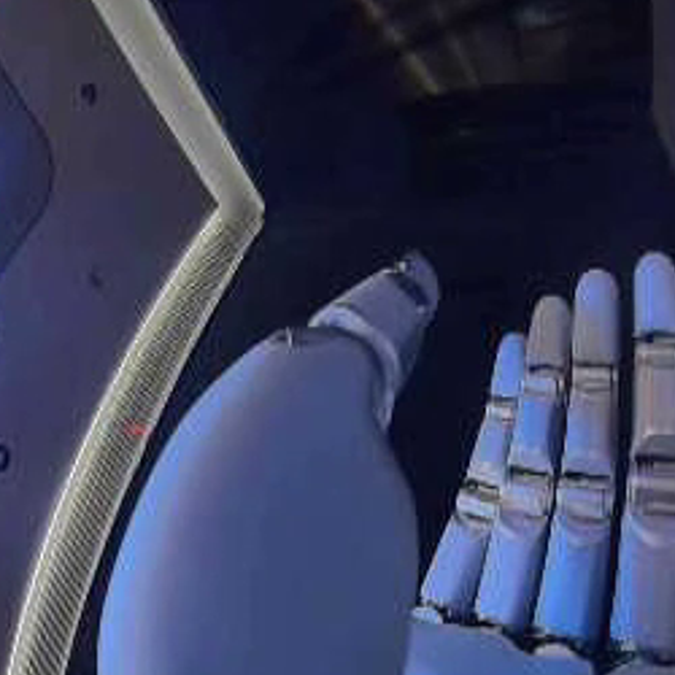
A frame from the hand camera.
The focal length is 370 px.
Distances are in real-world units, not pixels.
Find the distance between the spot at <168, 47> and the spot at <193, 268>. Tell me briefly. I'd say 0.96 m.
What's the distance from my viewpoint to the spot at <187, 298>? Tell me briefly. It's roughly 1.61 m from the lens.
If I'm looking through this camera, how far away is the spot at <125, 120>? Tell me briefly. 1.47 m from the camera.
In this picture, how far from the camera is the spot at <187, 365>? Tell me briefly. Looks like 1.57 m.
